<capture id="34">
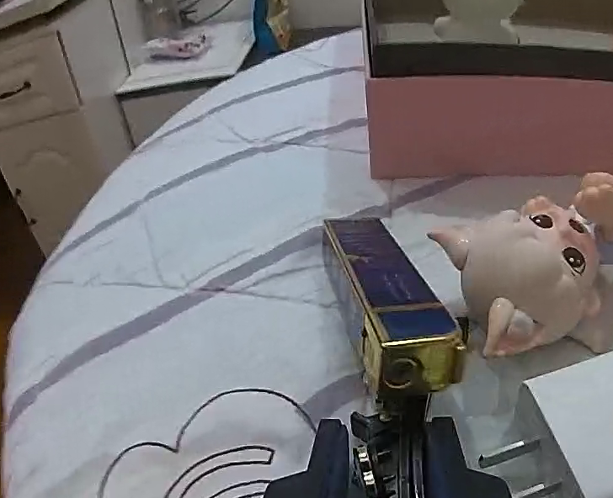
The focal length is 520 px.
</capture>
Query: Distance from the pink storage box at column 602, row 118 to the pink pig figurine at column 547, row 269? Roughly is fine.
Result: Somewhere around 101mm.
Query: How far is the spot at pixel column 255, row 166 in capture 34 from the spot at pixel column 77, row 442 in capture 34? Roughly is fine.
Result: About 134mm, straight-line.
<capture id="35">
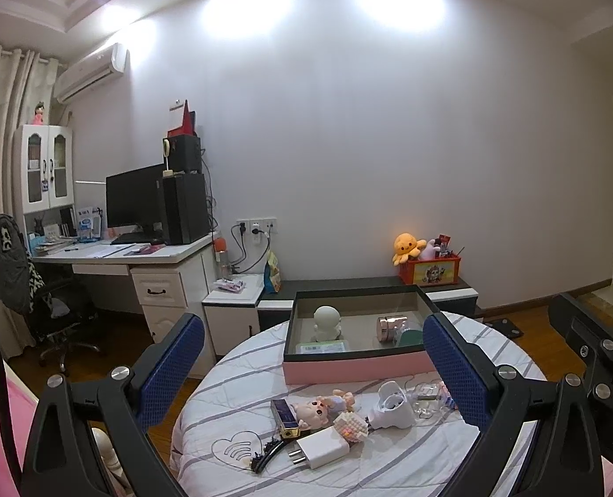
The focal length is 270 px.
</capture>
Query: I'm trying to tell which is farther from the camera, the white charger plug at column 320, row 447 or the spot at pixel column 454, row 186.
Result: The spot at pixel column 454, row 186.
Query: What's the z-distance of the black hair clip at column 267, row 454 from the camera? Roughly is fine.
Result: Estimated at 237mm.
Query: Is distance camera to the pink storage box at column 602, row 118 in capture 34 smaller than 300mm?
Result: yes
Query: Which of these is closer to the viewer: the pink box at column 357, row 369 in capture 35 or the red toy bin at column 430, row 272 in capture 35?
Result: Going with the pink box.
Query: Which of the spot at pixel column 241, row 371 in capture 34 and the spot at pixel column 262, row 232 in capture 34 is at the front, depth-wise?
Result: The spot at pixel column 241, row 371 in capture 34 is closer to the camera.
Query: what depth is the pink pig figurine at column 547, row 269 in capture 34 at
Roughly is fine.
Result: 120mm.
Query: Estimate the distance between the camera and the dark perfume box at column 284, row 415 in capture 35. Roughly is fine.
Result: I'd say 282mm.
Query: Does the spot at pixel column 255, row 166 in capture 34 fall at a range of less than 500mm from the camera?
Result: yes
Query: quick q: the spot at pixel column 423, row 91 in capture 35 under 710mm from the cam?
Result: no
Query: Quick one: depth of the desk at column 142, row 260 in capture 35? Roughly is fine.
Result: Somewhere near 1093mm.
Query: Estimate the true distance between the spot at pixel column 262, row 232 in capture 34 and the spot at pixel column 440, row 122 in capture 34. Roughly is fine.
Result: approx 79mm
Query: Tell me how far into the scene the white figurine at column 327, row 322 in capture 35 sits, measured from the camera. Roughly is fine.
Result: It's 455mm away.
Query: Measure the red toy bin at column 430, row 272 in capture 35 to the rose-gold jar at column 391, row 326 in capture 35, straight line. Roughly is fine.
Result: About 1037mm.
